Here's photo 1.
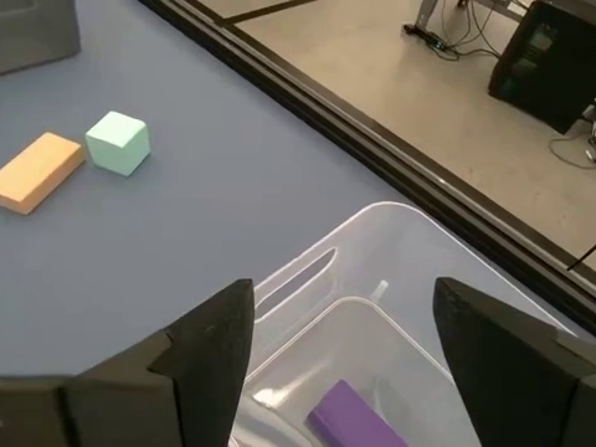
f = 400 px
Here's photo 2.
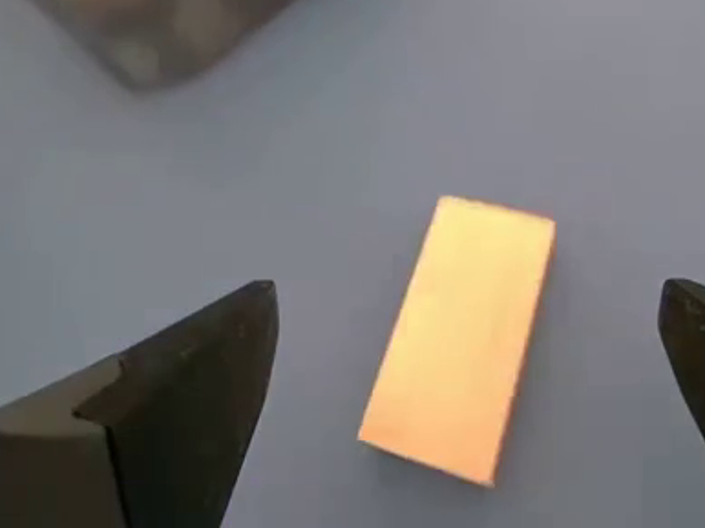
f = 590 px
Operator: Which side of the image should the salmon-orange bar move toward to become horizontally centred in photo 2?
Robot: left
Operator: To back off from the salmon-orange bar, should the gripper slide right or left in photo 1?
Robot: right
